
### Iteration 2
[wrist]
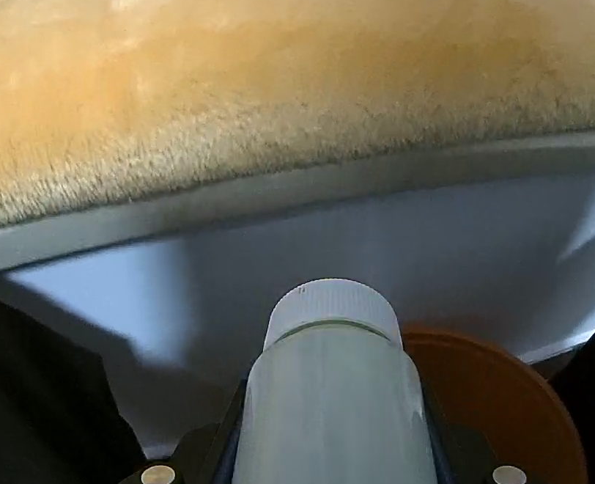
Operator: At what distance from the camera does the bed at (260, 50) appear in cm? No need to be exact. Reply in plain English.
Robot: Close to 14 cm.
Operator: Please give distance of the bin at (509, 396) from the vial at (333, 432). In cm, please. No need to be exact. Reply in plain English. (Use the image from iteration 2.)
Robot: Somewhere around 31 cm.

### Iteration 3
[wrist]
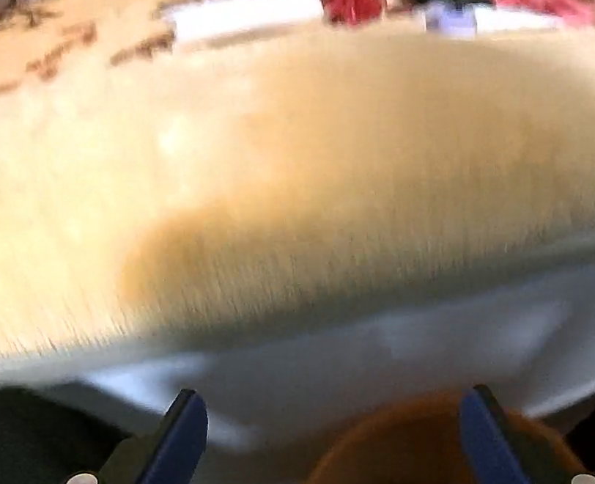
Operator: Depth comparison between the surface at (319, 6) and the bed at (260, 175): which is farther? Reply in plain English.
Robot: The surface at (319, 6), by depth.
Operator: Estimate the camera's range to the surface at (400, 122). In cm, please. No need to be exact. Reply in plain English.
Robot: The depth is 17 cm.
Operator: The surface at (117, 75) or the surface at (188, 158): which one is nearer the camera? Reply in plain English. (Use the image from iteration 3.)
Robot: The surface at (188, 158) is nearer.
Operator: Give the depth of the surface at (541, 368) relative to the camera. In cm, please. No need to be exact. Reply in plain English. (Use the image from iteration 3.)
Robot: Estimated at 37 cm.
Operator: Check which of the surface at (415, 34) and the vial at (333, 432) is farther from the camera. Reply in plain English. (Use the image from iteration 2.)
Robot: Farther: the surface at (415, 34)
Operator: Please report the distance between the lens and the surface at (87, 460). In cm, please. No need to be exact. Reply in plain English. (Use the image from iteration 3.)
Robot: Approximately 17 cm.
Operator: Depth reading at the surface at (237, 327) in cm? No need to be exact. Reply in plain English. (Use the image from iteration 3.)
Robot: The surface at (237, 327) sits about 18 cm away.
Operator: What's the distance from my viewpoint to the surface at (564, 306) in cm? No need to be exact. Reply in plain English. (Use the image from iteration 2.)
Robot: Estimated at 39 cm.
